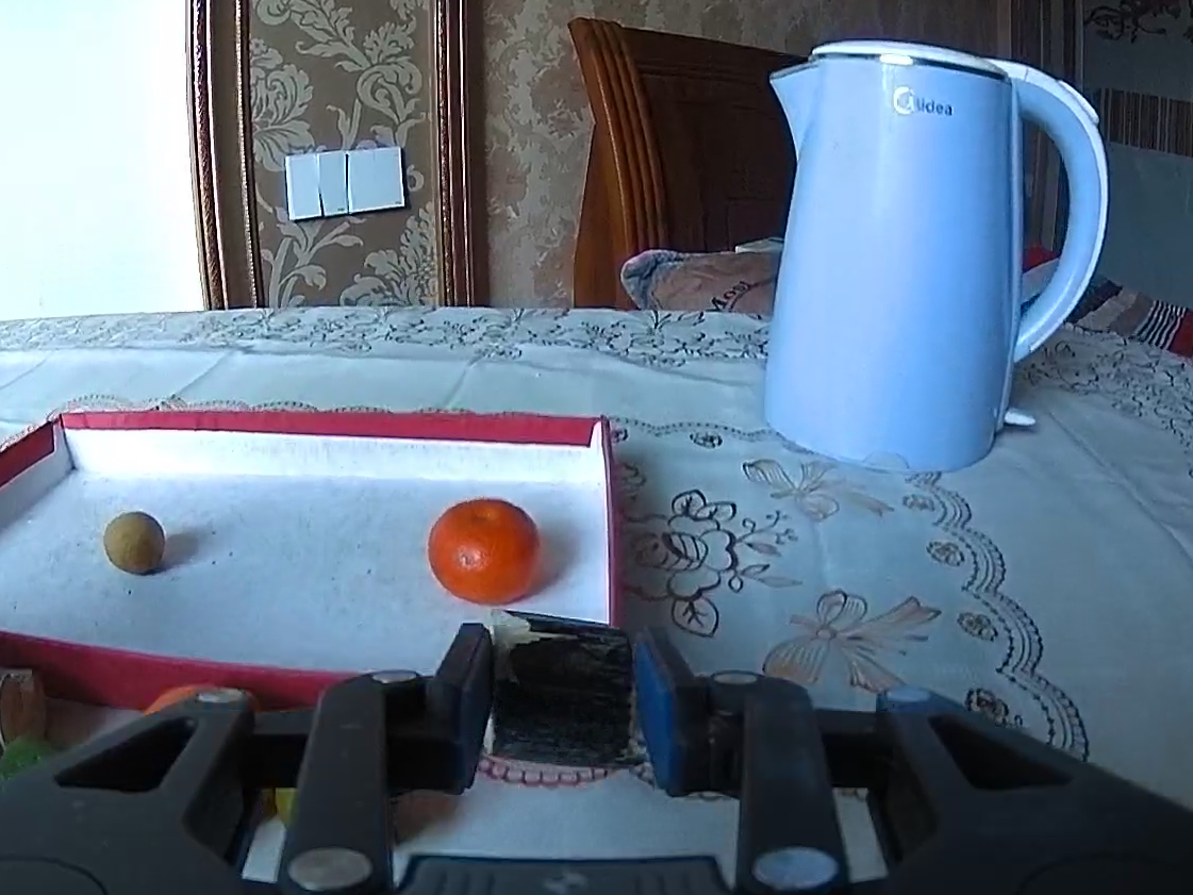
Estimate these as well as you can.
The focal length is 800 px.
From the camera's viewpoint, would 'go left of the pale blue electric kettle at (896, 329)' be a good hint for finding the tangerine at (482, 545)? yes
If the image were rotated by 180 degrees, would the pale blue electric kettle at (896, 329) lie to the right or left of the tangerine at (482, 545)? left
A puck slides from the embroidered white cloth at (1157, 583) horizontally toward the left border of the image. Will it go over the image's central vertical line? yes
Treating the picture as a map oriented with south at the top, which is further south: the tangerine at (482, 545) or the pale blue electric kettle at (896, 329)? the pale blue electric kettle
